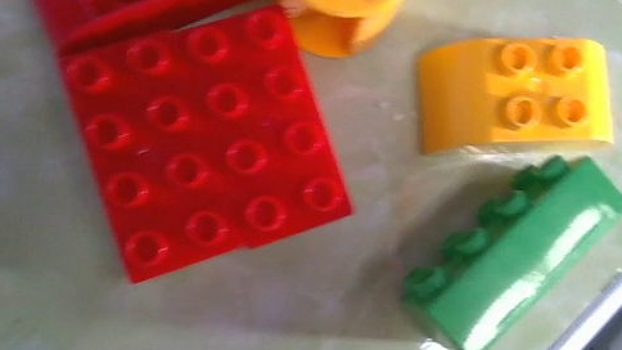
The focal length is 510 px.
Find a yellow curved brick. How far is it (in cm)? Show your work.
Location: (515, 95)
Opposite edges: (416, 97), (609, 91)
Size in the image = √((609 − 416)² + (97 − 91)²) = 193 px
Real size ≈ 6.1 cm
Distance = focal length × real size ÷ size in the image = 510 × 6.1 ÷ 193 = 16.1 cm
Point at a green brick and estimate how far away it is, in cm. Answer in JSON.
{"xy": [515, 257], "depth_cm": 13.6}
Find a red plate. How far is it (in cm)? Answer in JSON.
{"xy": [202, 143], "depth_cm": 13.5}
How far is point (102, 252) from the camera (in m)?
0.150
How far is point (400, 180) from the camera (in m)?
0.163
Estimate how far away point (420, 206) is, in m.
0.164
